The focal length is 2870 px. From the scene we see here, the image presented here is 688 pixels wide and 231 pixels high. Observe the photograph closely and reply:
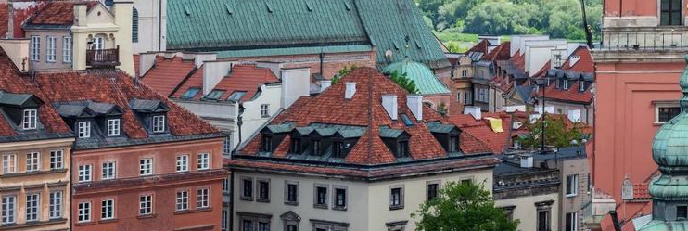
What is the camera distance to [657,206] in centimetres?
6074

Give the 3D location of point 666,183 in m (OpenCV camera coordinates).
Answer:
(6.78, 1.42, 60.43)

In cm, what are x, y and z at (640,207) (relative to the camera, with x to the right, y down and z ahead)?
(782, 242, 7576)

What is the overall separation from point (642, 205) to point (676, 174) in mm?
15589

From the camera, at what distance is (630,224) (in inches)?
2857

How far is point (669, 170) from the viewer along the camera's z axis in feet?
198

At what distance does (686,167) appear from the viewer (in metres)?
60.3

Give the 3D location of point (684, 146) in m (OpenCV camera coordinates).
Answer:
(7.16, 0.64, 60.33)

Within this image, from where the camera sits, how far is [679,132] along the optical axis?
199 feet

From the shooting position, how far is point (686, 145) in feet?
198

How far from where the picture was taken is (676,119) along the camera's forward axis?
61803 millimetres

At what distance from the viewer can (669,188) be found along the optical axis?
198 ft

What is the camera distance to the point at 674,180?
60.4 m
